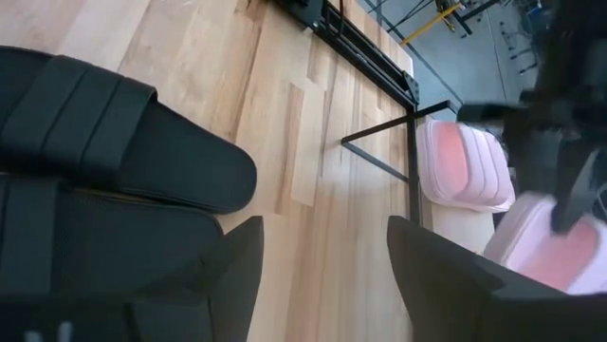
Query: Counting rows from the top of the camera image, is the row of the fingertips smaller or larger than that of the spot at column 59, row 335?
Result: smaller
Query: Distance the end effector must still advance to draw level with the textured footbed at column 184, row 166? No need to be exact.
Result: ~18 centimeters
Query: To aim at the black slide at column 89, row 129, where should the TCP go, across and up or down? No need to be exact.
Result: 16 centimeters to the left; 1 centimeter up
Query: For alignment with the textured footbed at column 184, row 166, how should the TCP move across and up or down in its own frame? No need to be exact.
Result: 12 centimeters to the left, then 4 centimeters down
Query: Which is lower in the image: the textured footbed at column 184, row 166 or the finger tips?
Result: the finger tips
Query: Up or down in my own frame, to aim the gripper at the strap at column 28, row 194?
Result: down
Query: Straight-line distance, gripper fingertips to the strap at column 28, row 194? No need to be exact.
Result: ~19 centimeters
